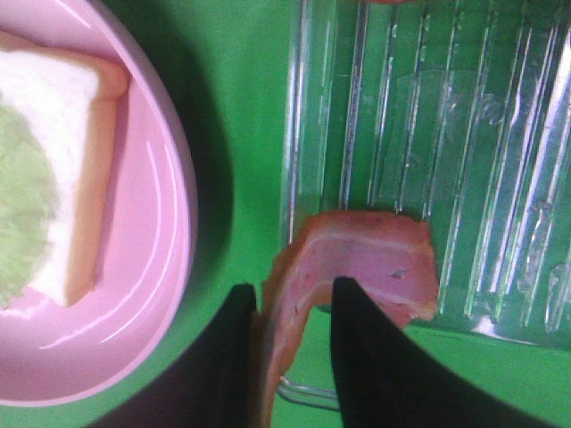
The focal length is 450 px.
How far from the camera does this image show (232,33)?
0.574ft

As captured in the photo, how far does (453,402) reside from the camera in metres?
0.065

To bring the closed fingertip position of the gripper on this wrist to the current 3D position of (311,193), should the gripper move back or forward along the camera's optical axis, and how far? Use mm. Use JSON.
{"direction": "forward", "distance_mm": 65}

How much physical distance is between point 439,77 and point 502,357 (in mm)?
120

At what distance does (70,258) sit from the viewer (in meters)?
0.190

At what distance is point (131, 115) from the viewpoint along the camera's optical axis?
0.184m

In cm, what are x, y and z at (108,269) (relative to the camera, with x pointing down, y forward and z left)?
(3.4, 21.0, 8.3)

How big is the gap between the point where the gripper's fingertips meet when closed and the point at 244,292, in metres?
0.017

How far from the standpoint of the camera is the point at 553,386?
0.192m

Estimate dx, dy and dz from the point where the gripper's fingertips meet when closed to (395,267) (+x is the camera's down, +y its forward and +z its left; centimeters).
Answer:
(-0.3, 6.1, -4.5)

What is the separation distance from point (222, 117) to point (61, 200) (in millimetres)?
72

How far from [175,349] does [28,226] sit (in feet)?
0.301

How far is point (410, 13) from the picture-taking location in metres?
0.160

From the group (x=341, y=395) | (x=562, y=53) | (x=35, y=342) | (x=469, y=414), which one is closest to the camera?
(x=469, y=414)

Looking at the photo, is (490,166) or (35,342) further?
(35,342)

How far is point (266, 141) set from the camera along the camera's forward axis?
18.4 cm

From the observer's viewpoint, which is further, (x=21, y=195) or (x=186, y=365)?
(x=21, y=195)

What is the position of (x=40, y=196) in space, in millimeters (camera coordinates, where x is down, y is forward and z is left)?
(0, 179, 97)

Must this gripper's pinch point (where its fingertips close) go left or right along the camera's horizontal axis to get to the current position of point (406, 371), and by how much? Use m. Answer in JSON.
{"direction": "right", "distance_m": 0.020}

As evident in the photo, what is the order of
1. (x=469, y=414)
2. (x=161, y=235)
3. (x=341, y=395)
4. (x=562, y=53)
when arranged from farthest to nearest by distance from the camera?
1. (x=161, y=235)
2. (x=562, y=53)
3. (x=341, y=395)
4. (x=469, y=414)

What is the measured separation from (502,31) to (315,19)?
66 mm

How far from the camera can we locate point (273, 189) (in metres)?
0.189

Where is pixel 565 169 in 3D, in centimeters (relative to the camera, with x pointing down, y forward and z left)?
(-1.0, 16.5, -10.3)

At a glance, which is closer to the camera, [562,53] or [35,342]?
[562,53]

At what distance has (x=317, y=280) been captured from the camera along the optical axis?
0.177m

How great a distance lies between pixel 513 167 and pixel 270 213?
9.7 cm

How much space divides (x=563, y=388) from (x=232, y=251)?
0.506ft
